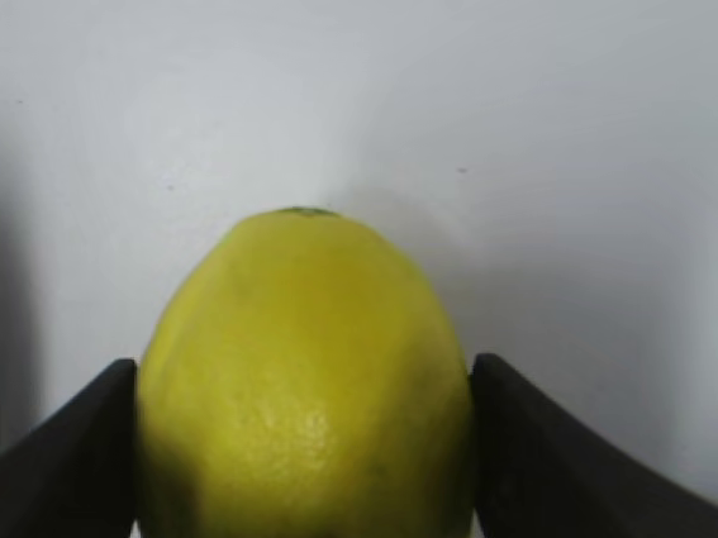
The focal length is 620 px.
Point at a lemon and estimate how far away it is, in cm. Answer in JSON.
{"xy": [305, 412], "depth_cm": 8.6}
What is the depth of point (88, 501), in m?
0.09
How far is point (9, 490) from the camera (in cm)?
7.6
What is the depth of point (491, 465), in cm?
10.7
